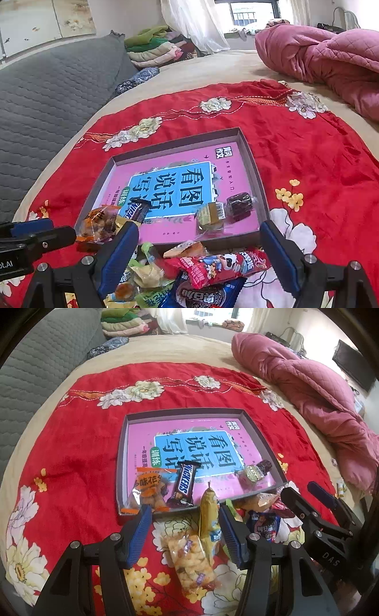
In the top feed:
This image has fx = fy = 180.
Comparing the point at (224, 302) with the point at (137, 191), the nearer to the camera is the point at (224, 302).
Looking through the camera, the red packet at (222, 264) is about 0.123m away.
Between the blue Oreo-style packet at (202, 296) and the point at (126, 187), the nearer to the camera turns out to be the blue Oreo-style packet at (202, 296).
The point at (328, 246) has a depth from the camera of 0.131m.
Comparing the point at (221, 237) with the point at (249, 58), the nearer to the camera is the point at (221, 237).
